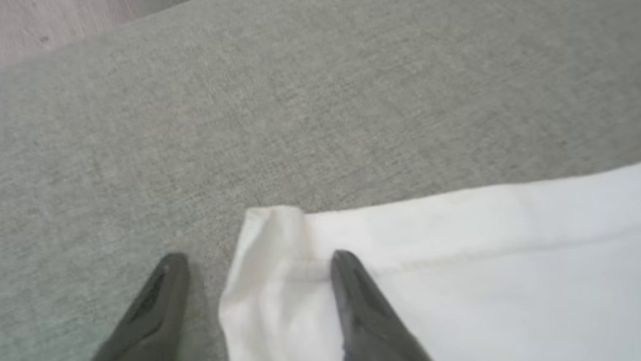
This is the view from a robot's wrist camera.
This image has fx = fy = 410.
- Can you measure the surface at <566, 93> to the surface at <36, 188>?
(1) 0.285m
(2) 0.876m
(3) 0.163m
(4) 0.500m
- (3)
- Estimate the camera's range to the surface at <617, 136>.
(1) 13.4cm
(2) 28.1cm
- (1)
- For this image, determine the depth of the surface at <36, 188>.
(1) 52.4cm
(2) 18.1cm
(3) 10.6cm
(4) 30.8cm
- (3)
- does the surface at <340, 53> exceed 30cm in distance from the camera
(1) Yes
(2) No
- (2)
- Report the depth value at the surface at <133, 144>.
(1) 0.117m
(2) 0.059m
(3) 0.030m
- (1)
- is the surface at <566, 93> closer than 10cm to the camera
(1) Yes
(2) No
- (2)
